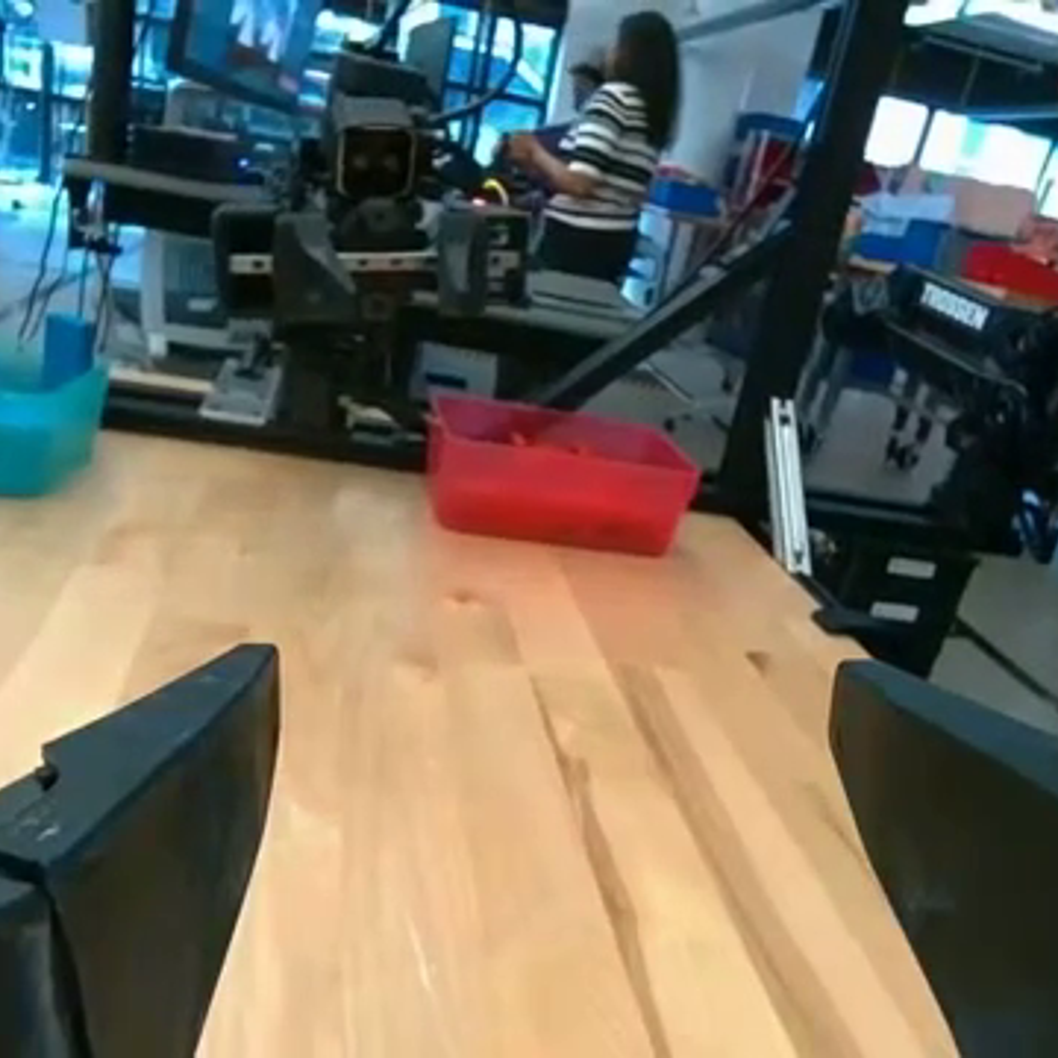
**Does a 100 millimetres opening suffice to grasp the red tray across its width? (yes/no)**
no

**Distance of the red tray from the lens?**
655 millimetres

